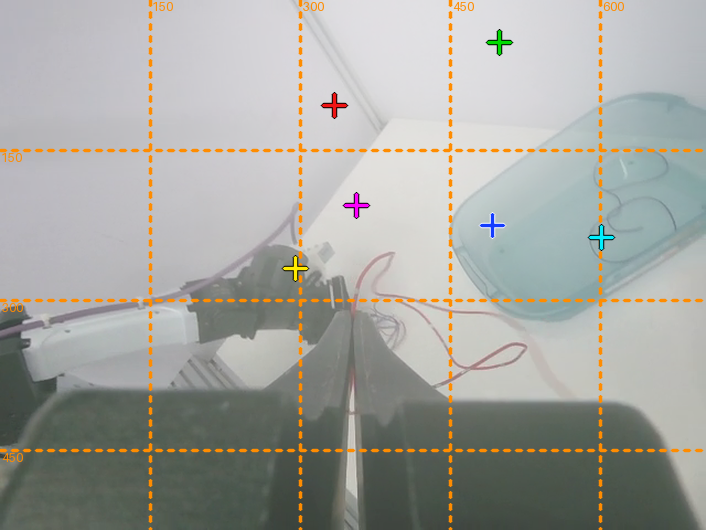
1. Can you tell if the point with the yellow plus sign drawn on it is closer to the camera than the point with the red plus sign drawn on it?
Yep
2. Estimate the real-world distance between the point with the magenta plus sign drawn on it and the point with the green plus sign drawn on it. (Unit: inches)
16.5 inches
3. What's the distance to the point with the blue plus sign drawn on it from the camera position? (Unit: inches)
27.8 inches
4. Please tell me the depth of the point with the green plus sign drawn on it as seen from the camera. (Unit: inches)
27.5 inches
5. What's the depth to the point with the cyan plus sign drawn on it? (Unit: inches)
24.5 inches
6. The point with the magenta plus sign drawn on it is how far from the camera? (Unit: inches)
37.9 inches
